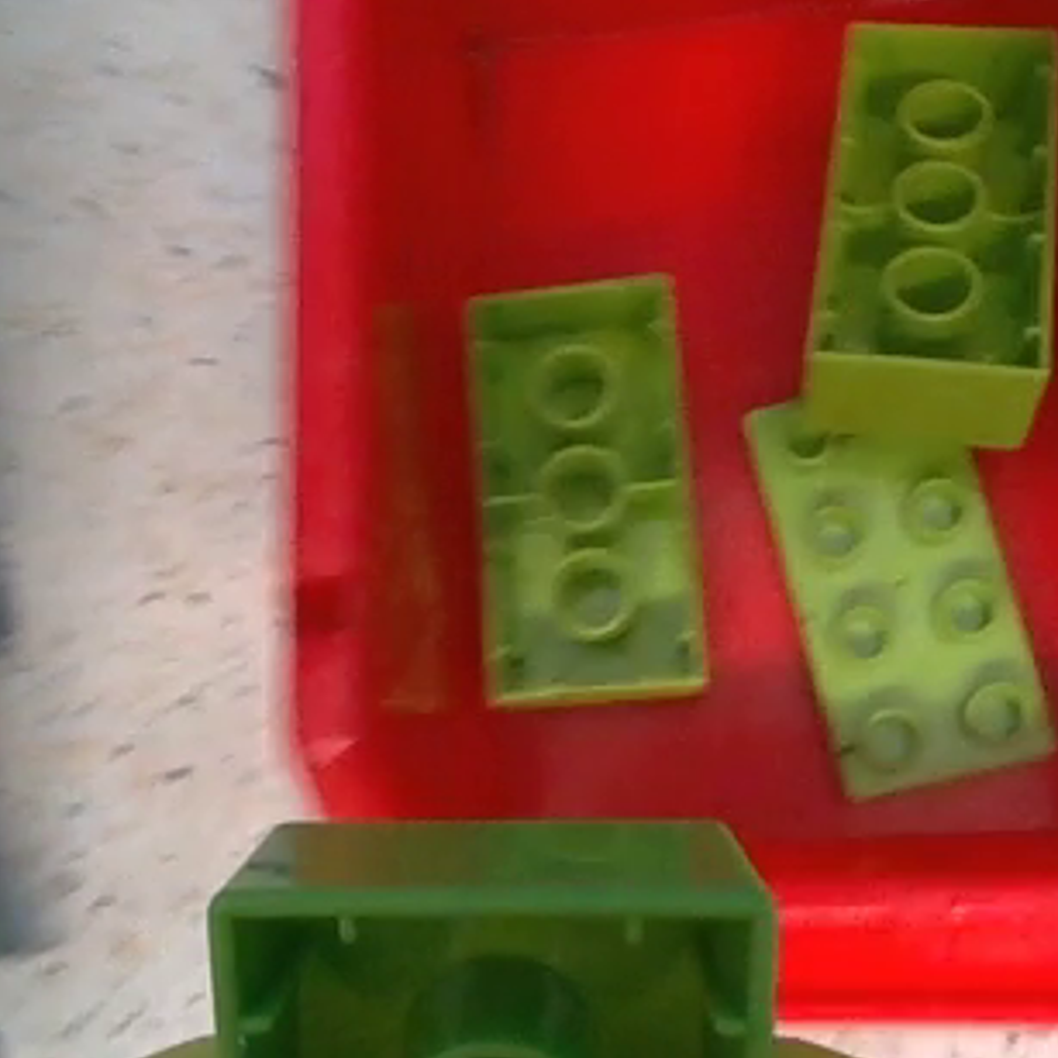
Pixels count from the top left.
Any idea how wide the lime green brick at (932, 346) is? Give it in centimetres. Roughly 3.2 cm.
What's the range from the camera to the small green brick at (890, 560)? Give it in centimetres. About 20.8 cm.
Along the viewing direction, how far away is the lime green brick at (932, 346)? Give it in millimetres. The camera is 189 mm from the lime green brick at (932, 346).
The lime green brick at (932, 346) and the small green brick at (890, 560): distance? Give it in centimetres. About 3.5 cm apart.
